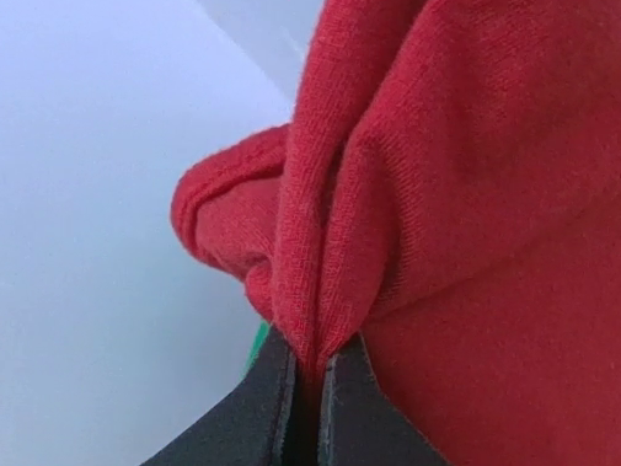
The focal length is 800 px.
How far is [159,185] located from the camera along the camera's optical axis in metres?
0.501

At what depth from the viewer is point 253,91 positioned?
56.9 centimetres

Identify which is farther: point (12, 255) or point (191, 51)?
point (191, 51)

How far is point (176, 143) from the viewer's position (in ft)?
1.681

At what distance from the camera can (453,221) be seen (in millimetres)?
132

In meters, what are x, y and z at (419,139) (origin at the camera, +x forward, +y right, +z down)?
(0.123, 0.017, -0.014)

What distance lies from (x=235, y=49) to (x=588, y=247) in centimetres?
42.6

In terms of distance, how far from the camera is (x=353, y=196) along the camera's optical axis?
11.9cm

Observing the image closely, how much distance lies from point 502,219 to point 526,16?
0.116 feet

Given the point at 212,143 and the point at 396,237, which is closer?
the point at 396,237

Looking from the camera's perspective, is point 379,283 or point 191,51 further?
point 191,51

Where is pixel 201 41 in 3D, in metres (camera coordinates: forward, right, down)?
(0.529, -0.071, -0.126)

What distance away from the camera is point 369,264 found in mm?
123

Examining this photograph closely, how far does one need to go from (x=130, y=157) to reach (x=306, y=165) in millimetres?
382

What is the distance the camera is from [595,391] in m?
0.173

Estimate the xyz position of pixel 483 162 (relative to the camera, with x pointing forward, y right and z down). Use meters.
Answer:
(0.133, 0.029, -0.012)

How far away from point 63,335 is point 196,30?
21.3cm

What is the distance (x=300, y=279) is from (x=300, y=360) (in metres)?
0.012

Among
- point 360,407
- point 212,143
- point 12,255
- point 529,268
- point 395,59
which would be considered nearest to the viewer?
point 360,407

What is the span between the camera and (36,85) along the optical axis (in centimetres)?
43.7

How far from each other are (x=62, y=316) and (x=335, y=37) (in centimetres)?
36.4

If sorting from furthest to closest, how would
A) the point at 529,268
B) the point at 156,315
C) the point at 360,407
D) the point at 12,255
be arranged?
the point at 156,315 → the point at 12,255 → the point at 529,268 → the point at 360,407

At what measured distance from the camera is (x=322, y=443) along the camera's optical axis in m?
0.089
